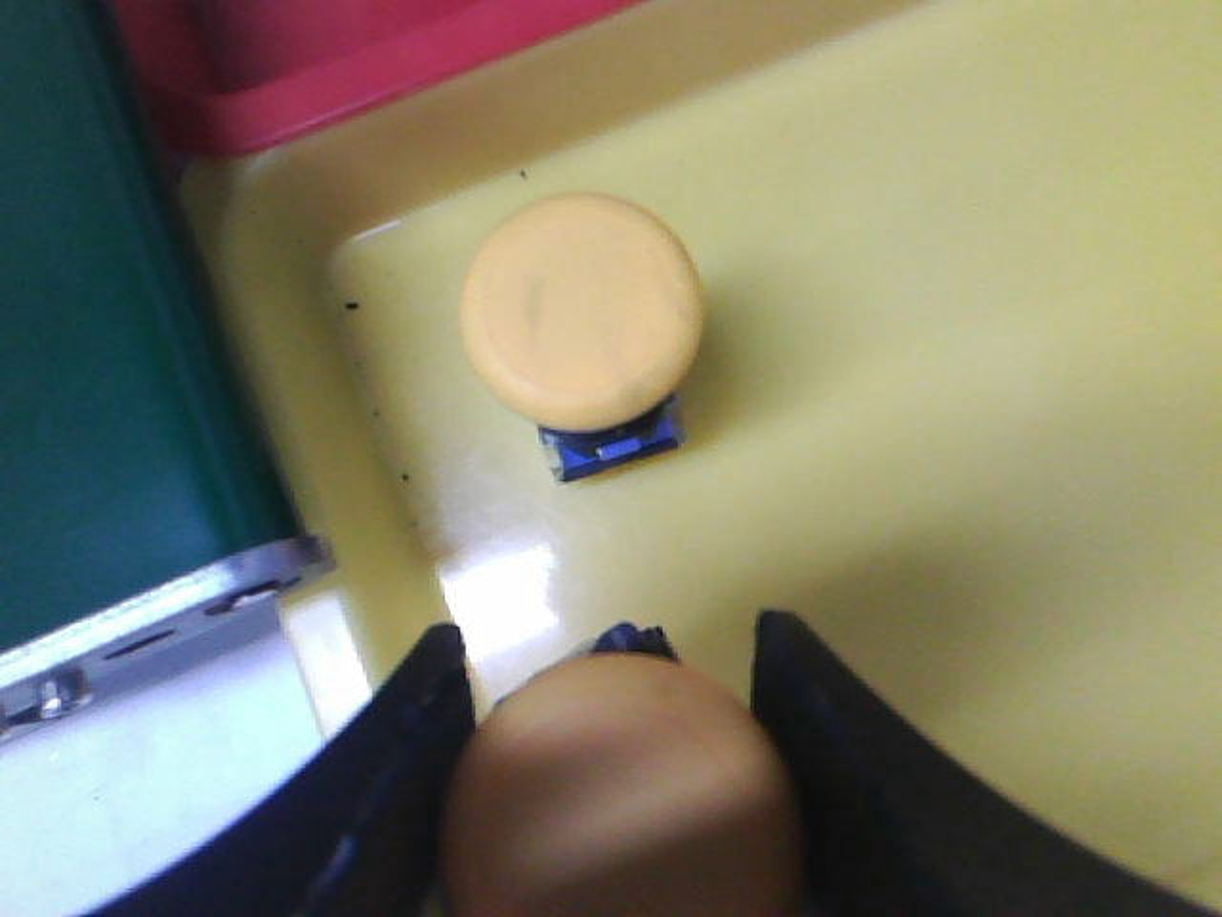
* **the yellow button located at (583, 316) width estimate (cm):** 3.6
